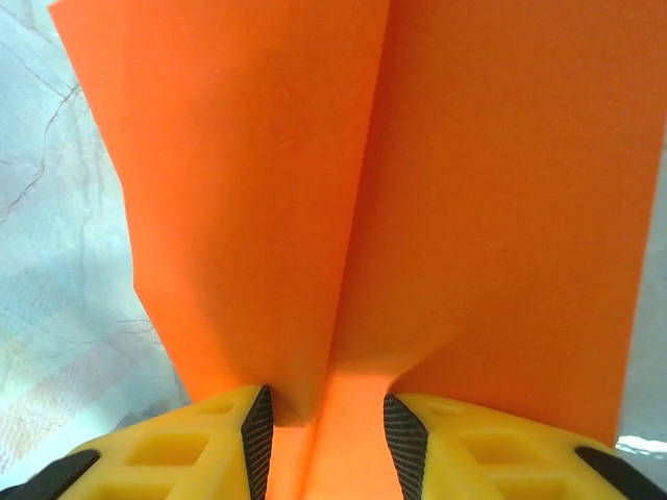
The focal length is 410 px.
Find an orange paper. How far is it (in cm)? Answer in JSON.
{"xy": [386, 195], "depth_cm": 6.6}
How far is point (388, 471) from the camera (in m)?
0.10
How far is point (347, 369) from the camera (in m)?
0.09
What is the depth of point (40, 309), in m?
0.16
